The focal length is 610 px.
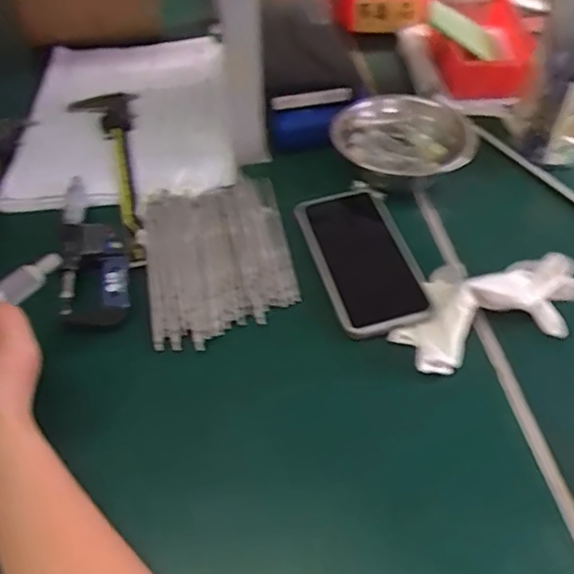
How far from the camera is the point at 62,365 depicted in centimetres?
44.1

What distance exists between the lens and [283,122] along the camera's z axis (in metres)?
0.597

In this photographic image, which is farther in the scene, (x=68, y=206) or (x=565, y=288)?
(x=68, y=206)

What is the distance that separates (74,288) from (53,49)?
13.71 inches

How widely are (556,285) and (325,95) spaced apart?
0.922ft

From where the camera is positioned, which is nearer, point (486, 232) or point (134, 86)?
point (486, 232)

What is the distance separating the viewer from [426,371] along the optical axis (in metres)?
0.442

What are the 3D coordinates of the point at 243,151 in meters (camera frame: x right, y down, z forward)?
(-0.042, -0.130, 0.588)

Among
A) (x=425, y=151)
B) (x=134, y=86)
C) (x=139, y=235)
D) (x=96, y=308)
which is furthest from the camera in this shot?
(x=134, y=86)

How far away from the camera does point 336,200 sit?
555 millimetres

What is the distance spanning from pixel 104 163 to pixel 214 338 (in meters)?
0.231

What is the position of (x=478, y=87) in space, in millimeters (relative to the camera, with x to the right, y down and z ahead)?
(211, -220, 673)

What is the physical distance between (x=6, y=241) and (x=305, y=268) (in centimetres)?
29.2

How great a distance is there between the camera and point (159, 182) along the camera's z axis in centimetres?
55.9

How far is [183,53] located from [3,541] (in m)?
0.548

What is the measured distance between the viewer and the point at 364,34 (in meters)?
0.762

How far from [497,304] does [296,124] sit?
265 millimetres

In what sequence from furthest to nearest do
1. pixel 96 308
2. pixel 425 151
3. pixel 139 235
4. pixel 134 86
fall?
pixel 134 86
pixel 425 151
pixel 139 235
pixel 96 308

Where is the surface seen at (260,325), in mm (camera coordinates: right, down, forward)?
(-21, 30, 472)

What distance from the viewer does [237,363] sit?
1.503ft

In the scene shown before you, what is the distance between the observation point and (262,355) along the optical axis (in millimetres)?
464

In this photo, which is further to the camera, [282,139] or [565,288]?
[282,139]

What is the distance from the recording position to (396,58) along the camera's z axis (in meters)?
0.765
